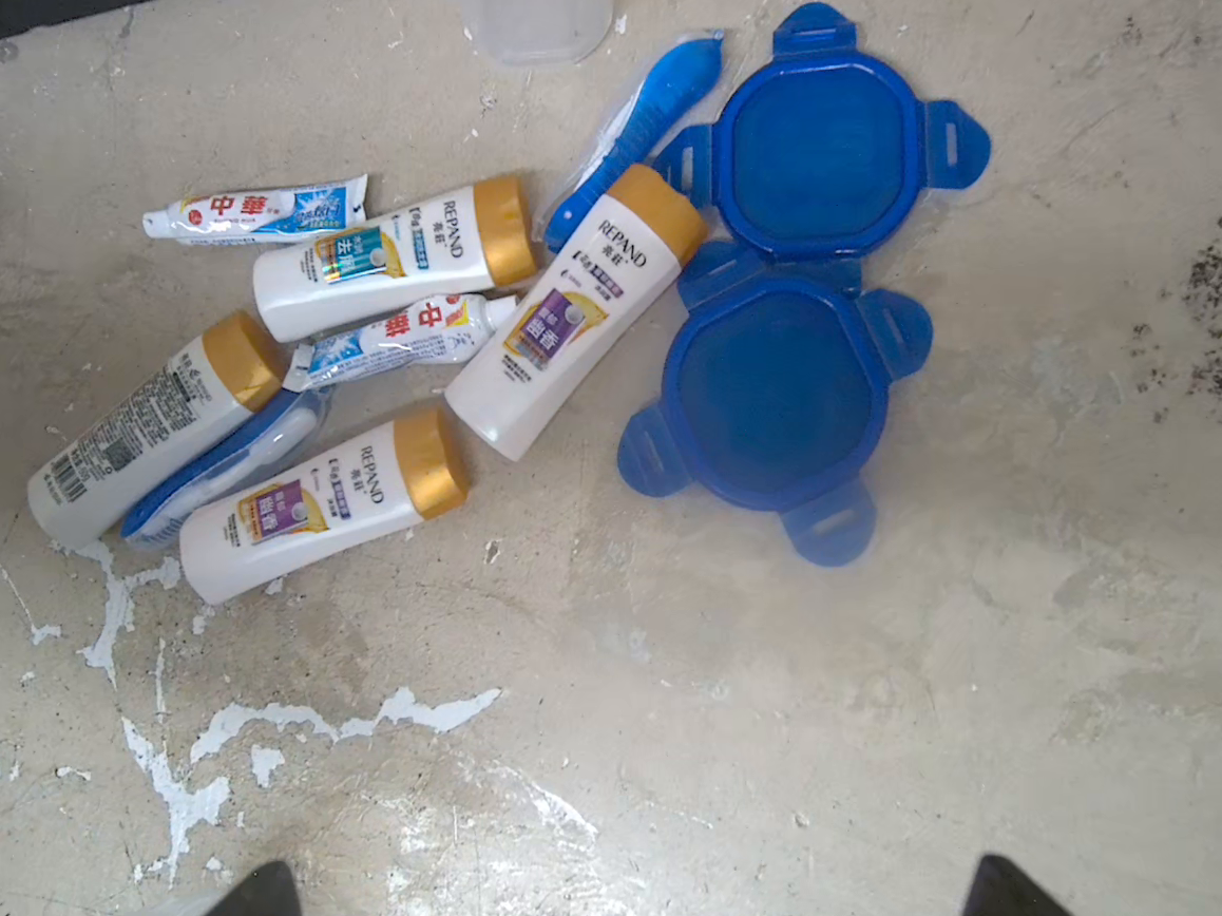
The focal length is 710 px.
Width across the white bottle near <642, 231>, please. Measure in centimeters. 3.6cm
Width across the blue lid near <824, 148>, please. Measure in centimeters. 8.5cm
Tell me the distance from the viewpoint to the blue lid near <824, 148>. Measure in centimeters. 28.7cm
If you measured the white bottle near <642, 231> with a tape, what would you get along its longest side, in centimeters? 11.7cm
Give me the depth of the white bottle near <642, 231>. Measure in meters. 0.277m
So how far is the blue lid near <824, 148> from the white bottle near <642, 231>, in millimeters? 82mm
